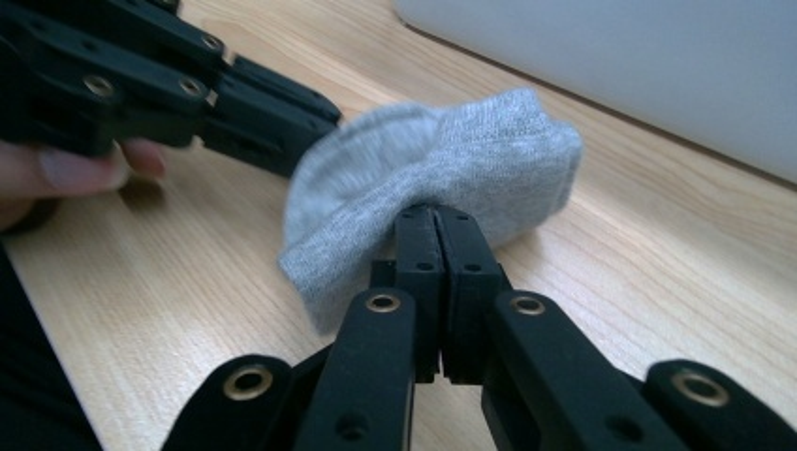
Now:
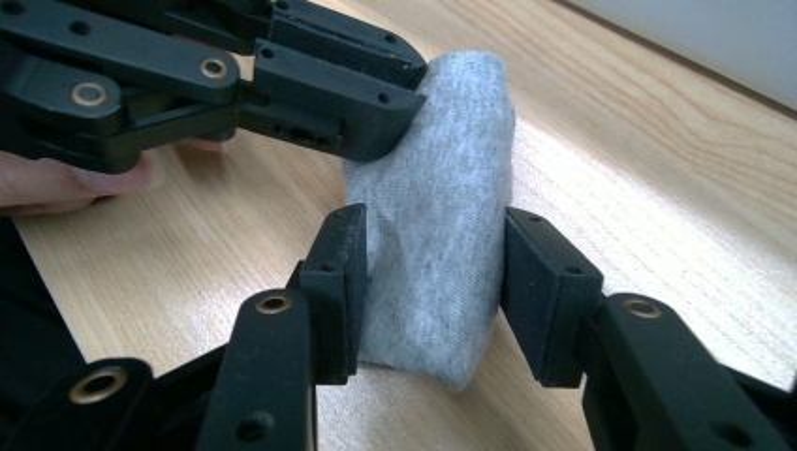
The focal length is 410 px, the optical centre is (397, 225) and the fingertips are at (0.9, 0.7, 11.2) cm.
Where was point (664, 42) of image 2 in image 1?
[666, 126]
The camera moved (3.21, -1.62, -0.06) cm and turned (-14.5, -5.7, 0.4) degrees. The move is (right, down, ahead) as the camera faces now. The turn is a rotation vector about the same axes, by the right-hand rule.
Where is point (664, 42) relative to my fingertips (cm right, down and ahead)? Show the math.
Match in image 1: (666, 126)
Lens distortion: small
Without the rotation = (666, 126) rotated by (14.5, 5.7, -0.4) degrees = (762, -10)
Parallax in x = 762 − 664 = 98 px
Pixels from centre = 762 − 397 = 365 px
Depth = (focal length × move right − pixels from centre × move ahead) / parallax = (410 × 3.21 − 365 × (-0.06)) / 98 = (1316.1 − (-21.9)) / 98 = 1338 / 98 = 13.7 cm
Right of the camera = (x − centre x) × depth / focal length = (664 − 397) × 13.7 / 410 = 8.9 cm
Down from the camera = (y − centre y) × depth / focal length = (42 − 225) × 13.7 / 410 = -6.1 cm
From the fingertips = (right, down, depth) − fingertips = (8.9, -6.1, 13.7) − (0.9, 0.7, 11.2) = (8.0, -6.8, 2.5) cm
If I closed now, would that point be between the fingertips? no
